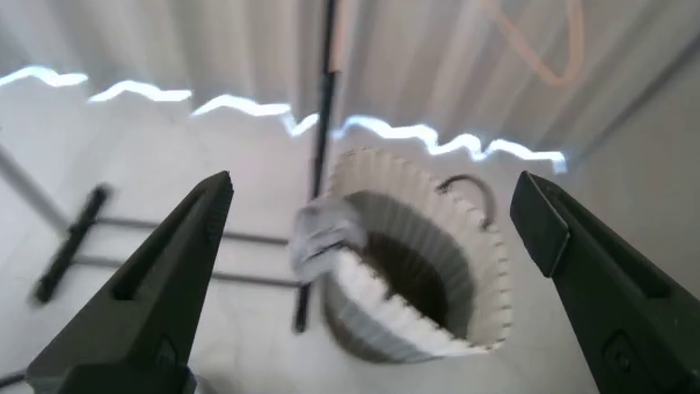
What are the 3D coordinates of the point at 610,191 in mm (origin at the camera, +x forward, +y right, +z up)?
(1223, 846, 17)

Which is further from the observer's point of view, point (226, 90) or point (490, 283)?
point (226, 90)

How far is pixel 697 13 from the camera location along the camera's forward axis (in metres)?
1.163

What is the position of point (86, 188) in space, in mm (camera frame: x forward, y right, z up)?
(1279, -921, 31)

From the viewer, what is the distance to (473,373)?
3.622 ft

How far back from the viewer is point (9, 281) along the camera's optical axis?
1.059 m

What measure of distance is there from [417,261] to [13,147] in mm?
1488

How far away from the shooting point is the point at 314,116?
5.194 ft

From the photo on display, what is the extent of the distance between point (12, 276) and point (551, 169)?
6.573ft

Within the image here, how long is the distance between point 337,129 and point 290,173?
0.300m

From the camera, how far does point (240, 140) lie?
4.908 feet

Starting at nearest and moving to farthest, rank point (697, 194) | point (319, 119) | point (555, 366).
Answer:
point (319, 119)
point (697, 194)
point (555, 366)

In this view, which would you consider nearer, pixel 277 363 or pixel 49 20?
pixel 277 363

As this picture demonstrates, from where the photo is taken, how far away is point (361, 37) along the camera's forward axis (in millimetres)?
1262

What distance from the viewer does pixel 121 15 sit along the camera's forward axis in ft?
4.282

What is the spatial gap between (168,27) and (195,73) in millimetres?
186

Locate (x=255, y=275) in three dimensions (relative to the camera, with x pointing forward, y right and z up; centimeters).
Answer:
(117.7, -30.0, -24.6)

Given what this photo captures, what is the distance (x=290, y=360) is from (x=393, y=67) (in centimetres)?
105.2

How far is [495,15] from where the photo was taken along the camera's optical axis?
3.913 feet

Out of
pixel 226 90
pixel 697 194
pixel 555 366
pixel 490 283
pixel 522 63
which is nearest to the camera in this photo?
pixel 490 283

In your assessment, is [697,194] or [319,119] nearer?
[319,119]

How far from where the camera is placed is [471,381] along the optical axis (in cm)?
109.1

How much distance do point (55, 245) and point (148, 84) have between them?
0.755 m
